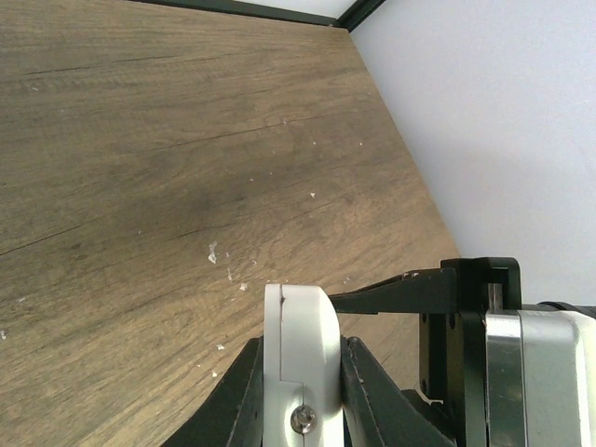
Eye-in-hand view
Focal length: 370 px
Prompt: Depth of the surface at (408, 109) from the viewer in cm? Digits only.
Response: 73.8

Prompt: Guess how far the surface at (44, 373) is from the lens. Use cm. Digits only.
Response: 24.2

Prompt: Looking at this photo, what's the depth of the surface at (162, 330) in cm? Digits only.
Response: 30.2

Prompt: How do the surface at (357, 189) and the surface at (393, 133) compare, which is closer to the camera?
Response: surface at (357, 189)

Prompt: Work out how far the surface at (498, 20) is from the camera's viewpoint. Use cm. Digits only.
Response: 60.3

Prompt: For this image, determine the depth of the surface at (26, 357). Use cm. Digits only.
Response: 23.9

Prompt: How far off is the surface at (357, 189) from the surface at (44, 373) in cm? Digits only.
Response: 43.2

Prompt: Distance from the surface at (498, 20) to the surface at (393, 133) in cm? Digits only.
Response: 24.5

